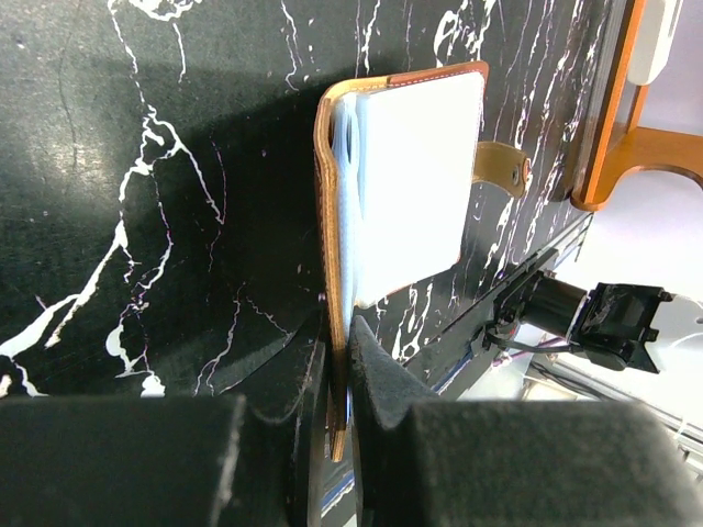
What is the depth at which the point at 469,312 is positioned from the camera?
392mm

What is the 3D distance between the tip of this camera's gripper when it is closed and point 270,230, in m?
0.041

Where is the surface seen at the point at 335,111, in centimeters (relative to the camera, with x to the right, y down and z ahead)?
(-0.3, -5.2, 14.3)

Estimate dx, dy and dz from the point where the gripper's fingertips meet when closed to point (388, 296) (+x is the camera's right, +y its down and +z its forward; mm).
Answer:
(28, -1, 101)

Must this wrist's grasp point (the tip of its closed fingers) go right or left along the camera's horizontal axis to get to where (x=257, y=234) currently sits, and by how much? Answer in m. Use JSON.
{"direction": "left", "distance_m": 0.029}

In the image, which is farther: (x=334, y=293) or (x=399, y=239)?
(x=399, y=239)

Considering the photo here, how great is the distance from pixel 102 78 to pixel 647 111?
714 mm

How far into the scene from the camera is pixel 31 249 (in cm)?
9.8

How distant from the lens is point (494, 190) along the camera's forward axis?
324 millimetres

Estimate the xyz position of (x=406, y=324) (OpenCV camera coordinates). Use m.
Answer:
(0.042, 0.038, 0.285)

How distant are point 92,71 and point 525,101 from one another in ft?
0.966

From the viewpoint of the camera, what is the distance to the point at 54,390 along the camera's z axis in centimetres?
11.5

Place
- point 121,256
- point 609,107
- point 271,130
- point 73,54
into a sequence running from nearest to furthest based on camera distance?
point 73,54, point 121,256, point 271,130, point 609,107

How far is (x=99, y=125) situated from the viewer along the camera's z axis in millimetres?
100

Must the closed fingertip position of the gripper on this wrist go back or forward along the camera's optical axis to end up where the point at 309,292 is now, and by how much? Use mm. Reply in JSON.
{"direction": "forward", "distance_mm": 39}

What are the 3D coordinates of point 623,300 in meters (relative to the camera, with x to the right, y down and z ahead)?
(0.289, 0.035, 0.441)

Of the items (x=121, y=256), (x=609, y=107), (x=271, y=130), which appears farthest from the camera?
(x=609, y=107)

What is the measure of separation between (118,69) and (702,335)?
1.569 ft

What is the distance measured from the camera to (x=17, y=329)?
0.102 metres

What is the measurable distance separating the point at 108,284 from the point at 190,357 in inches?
1.70

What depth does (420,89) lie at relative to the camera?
0.156 metres

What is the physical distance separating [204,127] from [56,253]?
5.0 centimetres

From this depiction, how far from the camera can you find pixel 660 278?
68.4cm

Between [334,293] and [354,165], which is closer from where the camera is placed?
[334,293]

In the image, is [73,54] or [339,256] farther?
[339,256]

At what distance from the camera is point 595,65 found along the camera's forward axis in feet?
1.393
